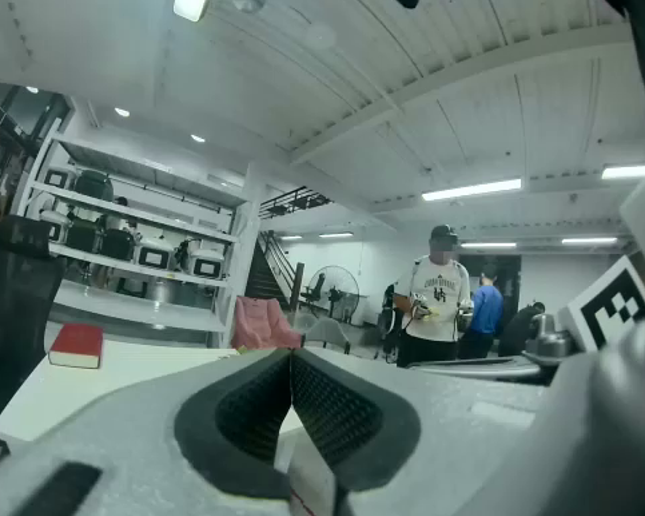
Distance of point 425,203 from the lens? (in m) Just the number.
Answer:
3.40
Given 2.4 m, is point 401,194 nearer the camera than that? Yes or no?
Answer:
No
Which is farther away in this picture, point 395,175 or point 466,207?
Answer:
point 466,207
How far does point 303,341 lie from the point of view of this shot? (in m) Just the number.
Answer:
2.05
